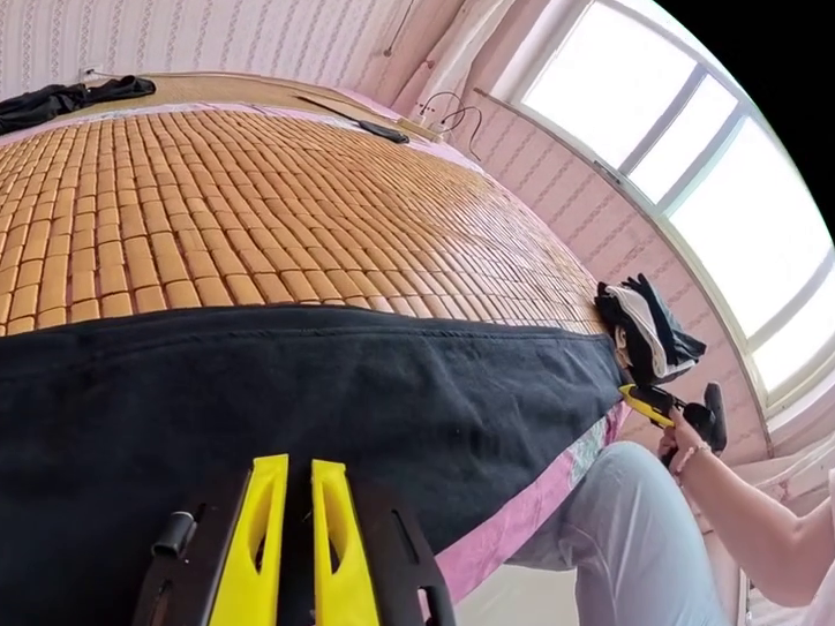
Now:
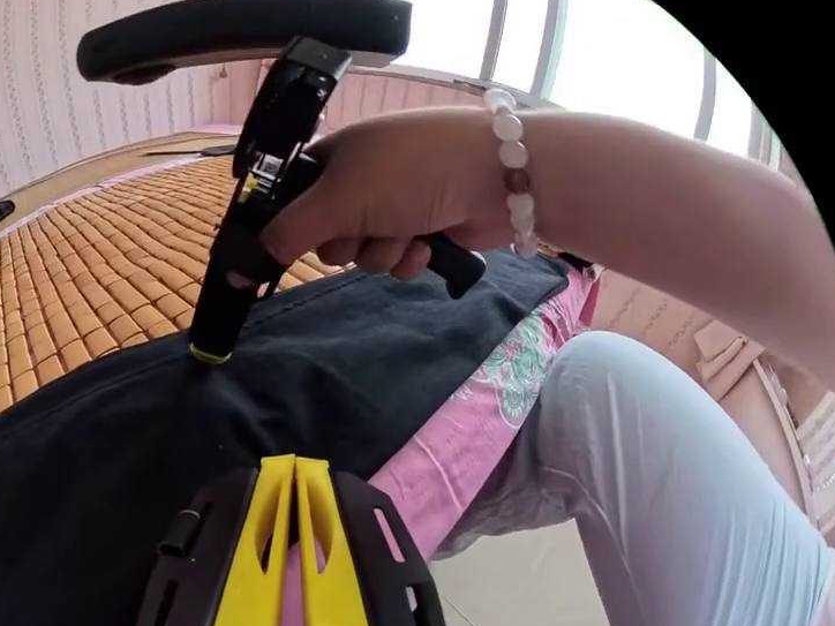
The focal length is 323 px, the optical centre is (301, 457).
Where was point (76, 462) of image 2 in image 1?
[350, 398]
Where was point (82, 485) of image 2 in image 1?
[357, 421]
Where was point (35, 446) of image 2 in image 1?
[300, 362]
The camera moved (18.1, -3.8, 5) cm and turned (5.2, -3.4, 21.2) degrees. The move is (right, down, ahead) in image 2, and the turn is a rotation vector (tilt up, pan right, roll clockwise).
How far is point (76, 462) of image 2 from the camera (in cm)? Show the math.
In image 1: (350, 398)
Lens distortion: too large to triangulate
Estimated depth ≈ 18.1 cm
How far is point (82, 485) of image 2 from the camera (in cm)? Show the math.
In image 1: (357, 421)
Lens distortion: too large to triangulate
Estimated depth ≈ 17.4 cm
